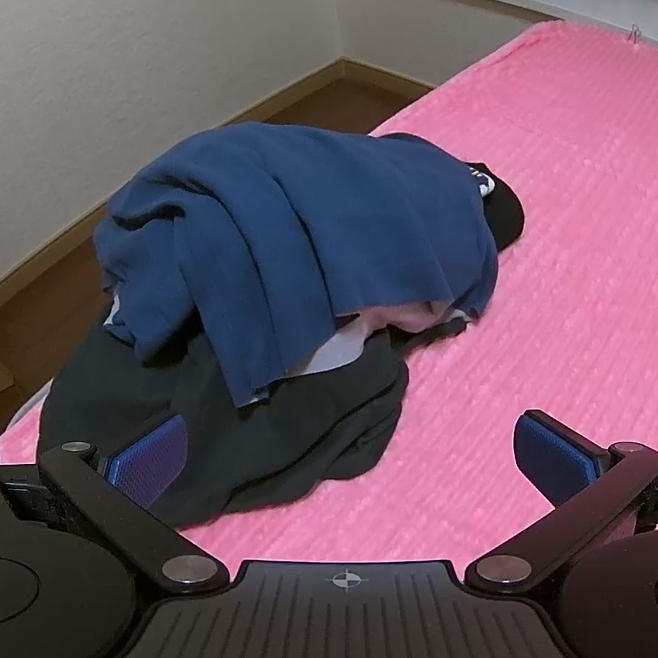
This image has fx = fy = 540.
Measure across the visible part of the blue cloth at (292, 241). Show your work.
Actual size ≈ 42.6 cm
Endpoints: (117, 308), (471, 174)
Size in pixels = √((471 − 117)² + (308 − 174)²) = 379 px
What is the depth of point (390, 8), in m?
1.672
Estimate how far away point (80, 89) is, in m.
1.387
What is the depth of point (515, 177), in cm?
74.5
